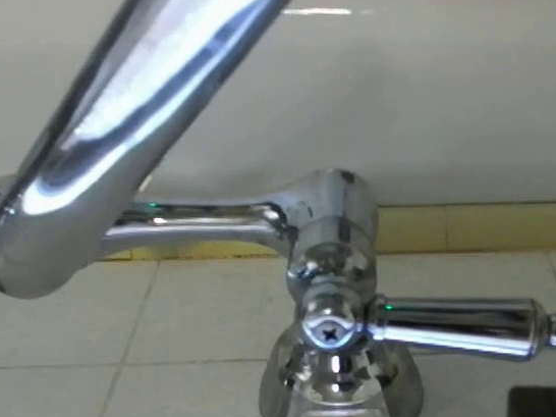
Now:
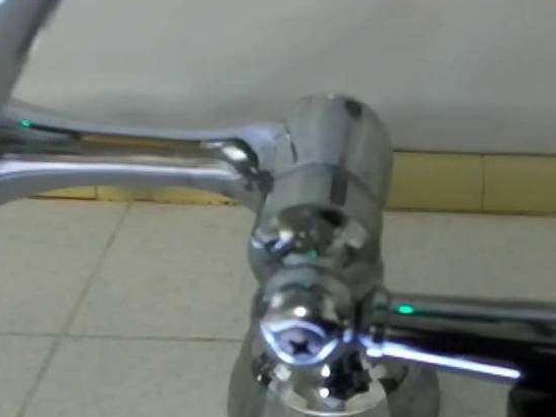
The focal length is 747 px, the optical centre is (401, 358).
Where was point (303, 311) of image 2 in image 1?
[330, 311]
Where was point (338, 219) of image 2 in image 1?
[347, 251]
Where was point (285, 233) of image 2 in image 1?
[311, 264]
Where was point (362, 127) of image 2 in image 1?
[355, 190]
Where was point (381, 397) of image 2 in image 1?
[378, 389]
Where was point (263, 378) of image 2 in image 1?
[288, 382]
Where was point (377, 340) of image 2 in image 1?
[380, 327]
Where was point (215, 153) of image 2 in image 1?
[258, 214]
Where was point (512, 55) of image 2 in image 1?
[463, 126]
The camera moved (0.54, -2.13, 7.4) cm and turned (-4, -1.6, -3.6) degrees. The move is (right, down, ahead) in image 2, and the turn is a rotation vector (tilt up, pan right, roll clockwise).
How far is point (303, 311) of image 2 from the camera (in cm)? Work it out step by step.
In image 1: (330, 311)
Lens distortion: small
Without the rotation = (330, 311) rotated by (4, 1.6, 3.6) degrees = (355, 255)
Shift in y = 255 - 311 = -56 px
Pixels from centre = 255 - 358 = -103 px
Depth = (focal length × move down - pixels from centre × move ahead) / shift = (747 × (-2.13) - (-103) × 7.4) / (-56) = (-1591.11 - (-762.2)) / (-56) = -828.91 / (-56) = 14.8 cm
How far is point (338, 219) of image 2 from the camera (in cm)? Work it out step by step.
In image 1: (347, 251)
Lens distortion: small
Without the rotation = (347, 251) rotated by (4, 1.6, 3.6) degrees = (376, 195)
Shift in x = 376 - 338 = 38 px
Pixels from centre = 376 - 401 = -25 px
Depth = (focal length × move right - pixels from centre × move ahead) / shift = (747 × 0.54 - (-25) × 7.4) / 38 = (403.38 - (-185)) / 38 = 588.38 / 38 = 15.5 cm
